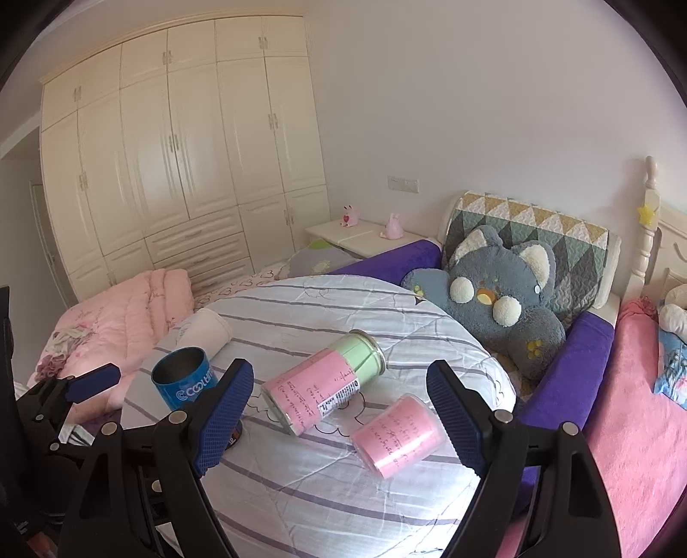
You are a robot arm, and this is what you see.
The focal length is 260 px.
Pixel (168,244) and the white paper cup seen at (202,333): which of them is farther from the lens?
pixel (168,244)
Straight-line distance, the white paper cup seen at (202,333) to the small pink cup seen at (397,436) (centimetres)?
~32 cm
Can you tell me whether the small pink cup seen at (397,436) or pixel (330,190) is closer to the camera?
the small pink cup seen at (397,436)
distance from camera to pixel (162,162) (centimetres)?
~145 cm
